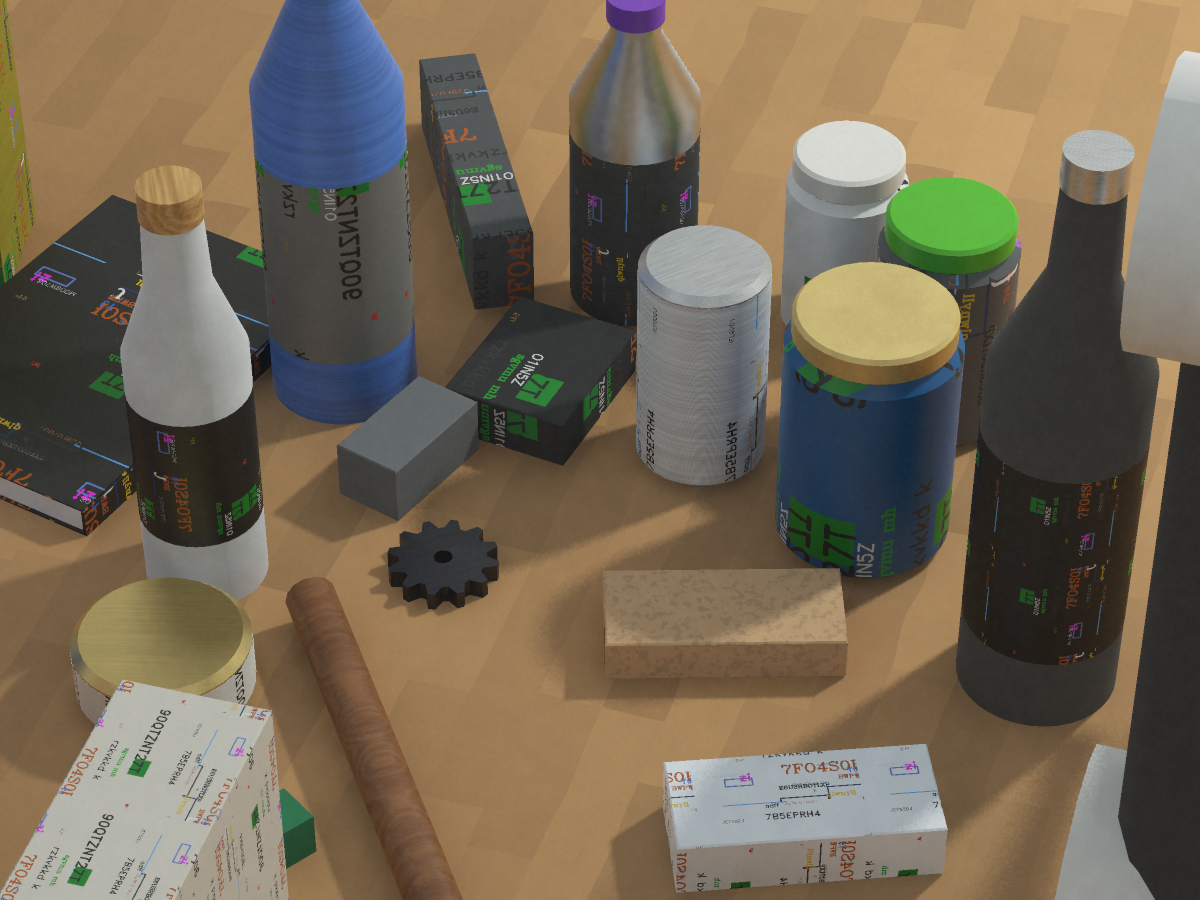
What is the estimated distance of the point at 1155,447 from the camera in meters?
1.682

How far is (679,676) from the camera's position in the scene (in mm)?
1550

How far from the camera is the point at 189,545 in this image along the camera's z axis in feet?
5.125

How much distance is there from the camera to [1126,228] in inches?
71.92

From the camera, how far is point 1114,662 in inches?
60.11

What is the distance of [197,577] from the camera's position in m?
1.575

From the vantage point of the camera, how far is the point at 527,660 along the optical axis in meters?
1.561

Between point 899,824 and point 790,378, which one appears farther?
point 790,378

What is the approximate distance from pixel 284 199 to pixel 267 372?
0.476 feet

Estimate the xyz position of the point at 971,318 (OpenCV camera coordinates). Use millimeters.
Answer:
(184, -65, 1620)

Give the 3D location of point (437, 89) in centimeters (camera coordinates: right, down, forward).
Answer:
(-9.2, -20.4, 184.6)

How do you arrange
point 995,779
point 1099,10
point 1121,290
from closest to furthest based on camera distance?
point 1121,290
point 995,779
point 1099,10

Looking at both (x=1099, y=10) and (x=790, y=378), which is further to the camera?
(x=1099, y=10)

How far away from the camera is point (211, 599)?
1.542 m

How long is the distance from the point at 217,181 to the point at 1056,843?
66.3 centimetres

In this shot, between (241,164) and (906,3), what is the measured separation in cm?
42.9

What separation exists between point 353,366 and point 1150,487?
1.347 feet

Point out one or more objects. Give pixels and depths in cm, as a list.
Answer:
- gear (443, 564): 159.8 cm
- bottle (1059, 466): 142.5 cm
